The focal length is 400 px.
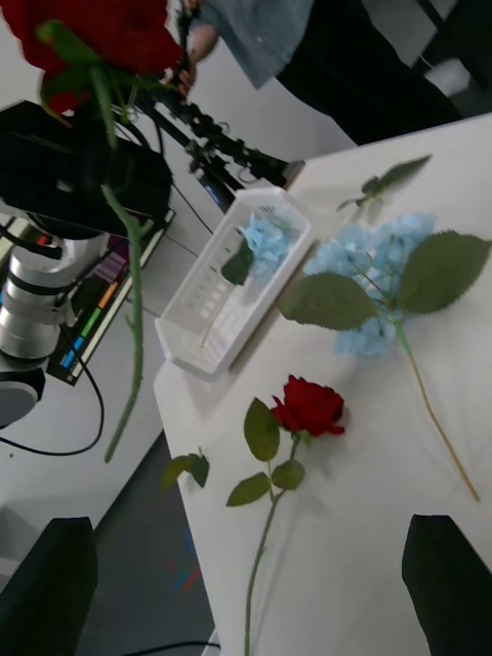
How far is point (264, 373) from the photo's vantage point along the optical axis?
0.66m

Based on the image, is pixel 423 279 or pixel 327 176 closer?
pixel 423 279

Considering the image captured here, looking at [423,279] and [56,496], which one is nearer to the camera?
[423,279]

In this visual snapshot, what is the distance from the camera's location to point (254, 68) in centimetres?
141.0

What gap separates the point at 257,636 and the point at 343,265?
40.0 cm

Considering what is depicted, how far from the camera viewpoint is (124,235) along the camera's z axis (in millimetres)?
291

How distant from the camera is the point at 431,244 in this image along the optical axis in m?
0.41

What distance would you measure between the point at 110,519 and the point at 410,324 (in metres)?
2.98

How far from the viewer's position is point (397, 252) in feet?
1.38

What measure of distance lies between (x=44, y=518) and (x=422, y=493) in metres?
3.06

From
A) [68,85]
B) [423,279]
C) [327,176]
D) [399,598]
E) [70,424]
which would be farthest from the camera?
[70,424]

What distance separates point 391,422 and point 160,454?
250.2cm

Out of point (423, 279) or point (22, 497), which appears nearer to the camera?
point (423, 279)

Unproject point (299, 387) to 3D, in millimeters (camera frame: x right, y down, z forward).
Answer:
(67, 67, 462)

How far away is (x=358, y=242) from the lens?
0.42 meters

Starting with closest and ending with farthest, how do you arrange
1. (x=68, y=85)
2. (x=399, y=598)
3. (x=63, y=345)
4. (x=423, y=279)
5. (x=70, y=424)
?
1. (x=68, y=85)
2. (x=399, y=598)
3. (x=423, y=279)
4. (x=63, y=345)
5. (x=70, y=424)

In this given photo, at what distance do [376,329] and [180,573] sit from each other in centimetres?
183.1

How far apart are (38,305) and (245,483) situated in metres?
0.33

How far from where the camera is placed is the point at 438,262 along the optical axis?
419mm

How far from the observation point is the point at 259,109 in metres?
2.42

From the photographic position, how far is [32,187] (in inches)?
10.02

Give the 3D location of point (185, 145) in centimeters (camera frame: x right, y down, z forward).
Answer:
(-16.9, -55.8, 121.3)

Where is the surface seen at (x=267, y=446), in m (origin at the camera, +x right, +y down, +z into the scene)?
(0.030, 0.134, 0.460)
